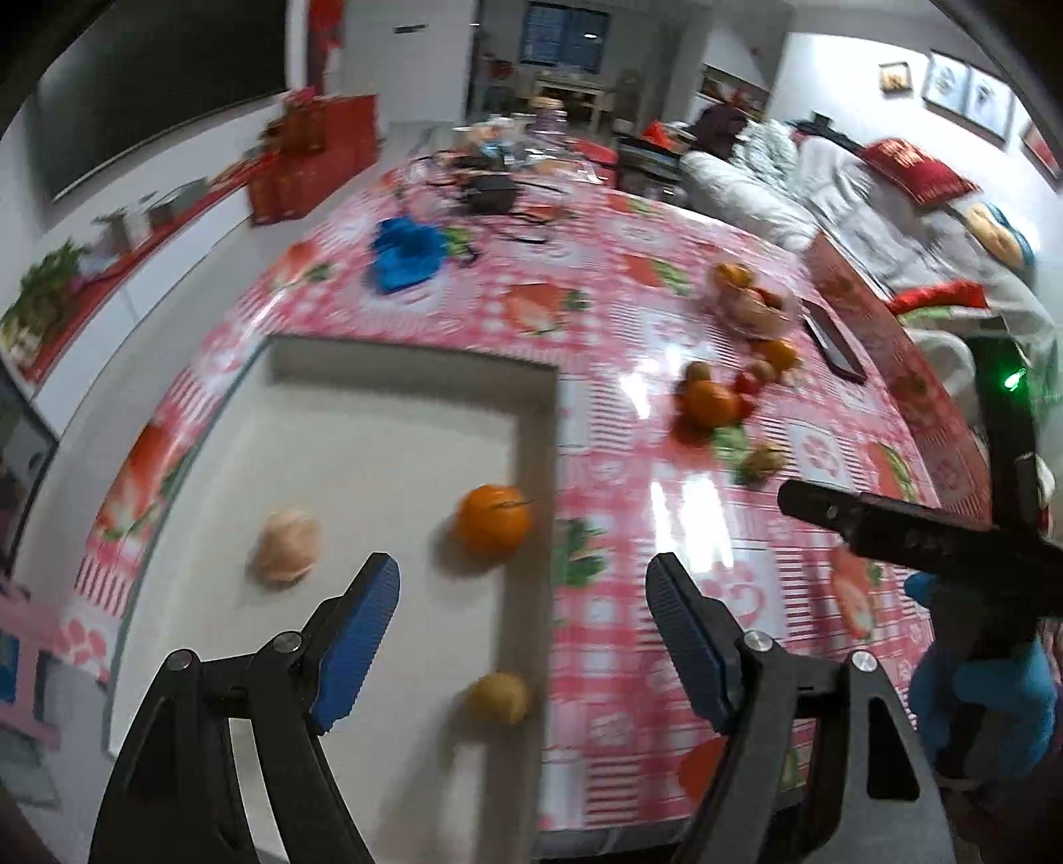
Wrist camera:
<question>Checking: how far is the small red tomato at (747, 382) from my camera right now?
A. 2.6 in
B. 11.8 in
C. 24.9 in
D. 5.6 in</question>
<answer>B. 11.8 in</answer>
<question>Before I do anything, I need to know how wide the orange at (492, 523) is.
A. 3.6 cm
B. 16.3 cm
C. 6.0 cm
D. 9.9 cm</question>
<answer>A. 3.6 cm</answer>
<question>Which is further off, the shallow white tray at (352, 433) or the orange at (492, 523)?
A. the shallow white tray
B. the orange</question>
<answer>A. the shallow white tray</answer>
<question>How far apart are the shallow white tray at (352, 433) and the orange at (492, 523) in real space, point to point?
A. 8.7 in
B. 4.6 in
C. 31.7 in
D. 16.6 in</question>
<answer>B. 4.6 in</answer>
